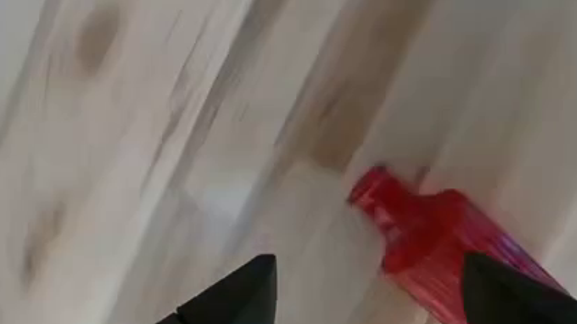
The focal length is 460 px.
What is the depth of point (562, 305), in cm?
7.5
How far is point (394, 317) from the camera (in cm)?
27.9
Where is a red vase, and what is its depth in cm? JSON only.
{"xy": [444, 257], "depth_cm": 24.4}
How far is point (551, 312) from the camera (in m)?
0.07
